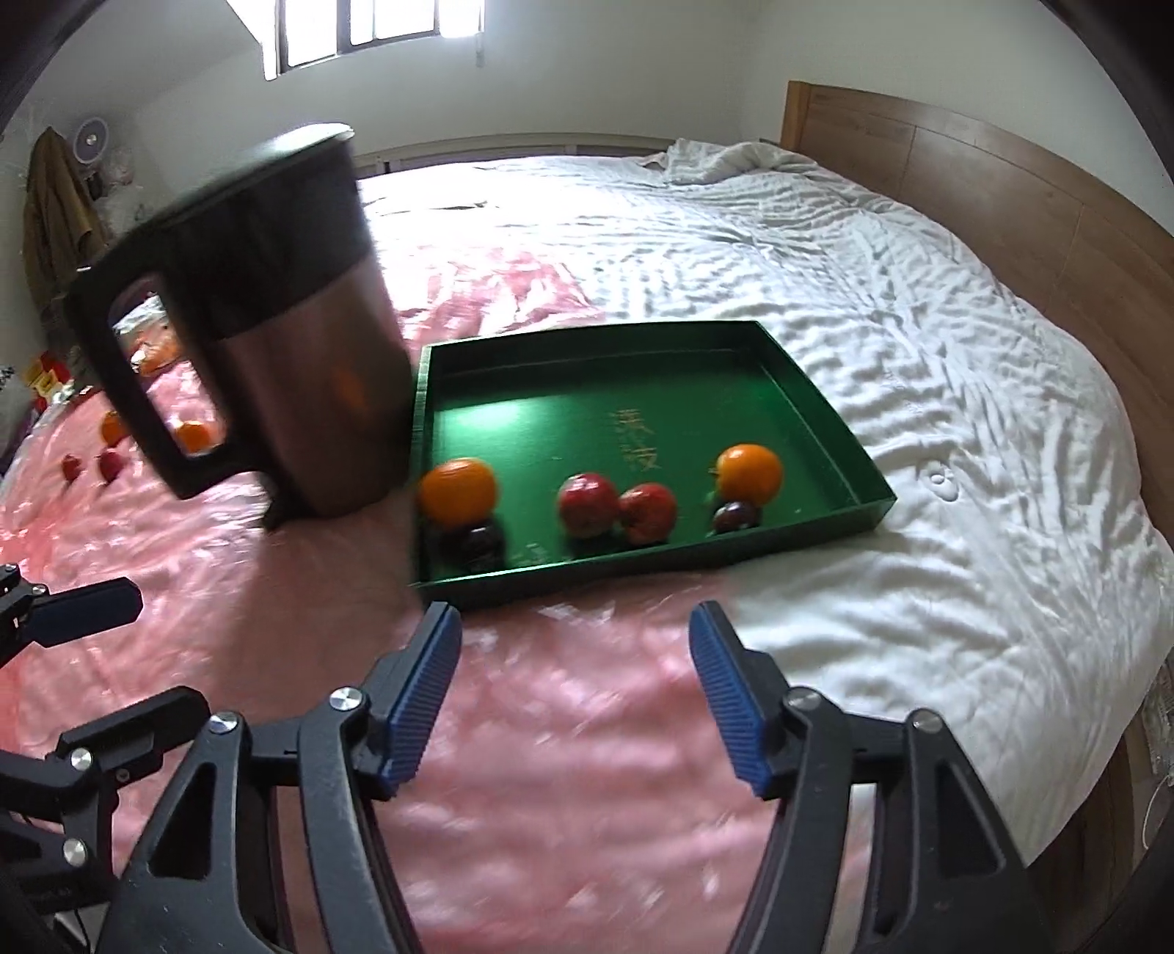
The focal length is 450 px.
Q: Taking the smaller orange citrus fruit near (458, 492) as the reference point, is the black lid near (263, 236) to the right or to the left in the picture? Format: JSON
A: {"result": "left"}
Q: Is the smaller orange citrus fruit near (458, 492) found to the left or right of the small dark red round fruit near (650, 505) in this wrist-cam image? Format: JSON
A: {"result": "left"}
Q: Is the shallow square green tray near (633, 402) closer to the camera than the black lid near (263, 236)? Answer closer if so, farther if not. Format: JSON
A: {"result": "farther"}
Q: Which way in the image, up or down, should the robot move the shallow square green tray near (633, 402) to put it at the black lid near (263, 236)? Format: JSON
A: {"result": "up"}
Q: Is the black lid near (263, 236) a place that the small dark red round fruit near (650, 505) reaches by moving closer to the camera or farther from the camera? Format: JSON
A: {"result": "closer"}
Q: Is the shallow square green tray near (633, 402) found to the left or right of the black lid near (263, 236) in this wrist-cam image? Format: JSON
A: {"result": "right"}
